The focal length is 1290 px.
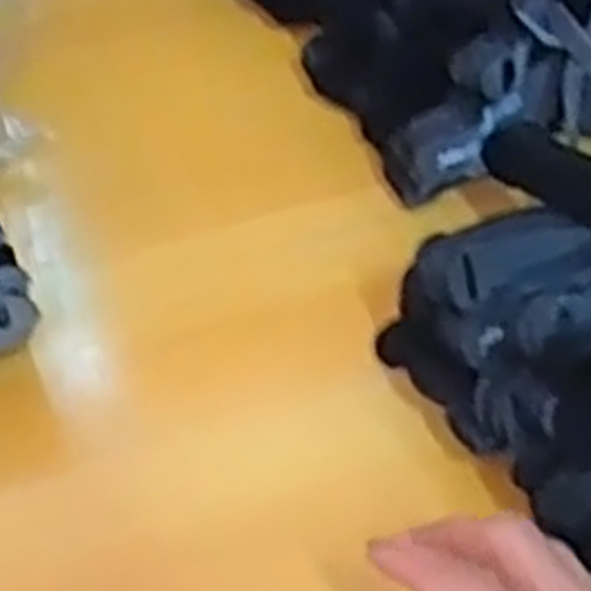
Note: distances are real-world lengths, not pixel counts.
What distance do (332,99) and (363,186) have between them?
0.171 ft

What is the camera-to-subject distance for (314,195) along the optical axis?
0.616 meters

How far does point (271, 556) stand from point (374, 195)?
7.06 inches

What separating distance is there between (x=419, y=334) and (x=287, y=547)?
99mm

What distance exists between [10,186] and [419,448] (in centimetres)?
22.3

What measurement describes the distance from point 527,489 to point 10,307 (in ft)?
0.675

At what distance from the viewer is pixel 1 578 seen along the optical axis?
523 millimetres

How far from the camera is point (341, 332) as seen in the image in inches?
22.48

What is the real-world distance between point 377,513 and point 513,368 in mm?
82

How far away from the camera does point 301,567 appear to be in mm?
511

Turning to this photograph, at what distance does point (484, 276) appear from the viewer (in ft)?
1.768

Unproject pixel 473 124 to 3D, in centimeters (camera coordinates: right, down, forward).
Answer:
(7.8, -7.5, 55.8)

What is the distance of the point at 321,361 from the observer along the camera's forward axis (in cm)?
56.6

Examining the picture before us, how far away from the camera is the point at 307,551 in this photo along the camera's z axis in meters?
0.514

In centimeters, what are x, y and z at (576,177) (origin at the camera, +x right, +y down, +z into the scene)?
(11.5, -4.8, 51.7)

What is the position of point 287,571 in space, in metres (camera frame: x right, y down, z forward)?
(-0.003, 0.107, 0.511)

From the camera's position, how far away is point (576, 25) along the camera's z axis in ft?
1.832

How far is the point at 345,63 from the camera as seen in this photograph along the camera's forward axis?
0.620 metres
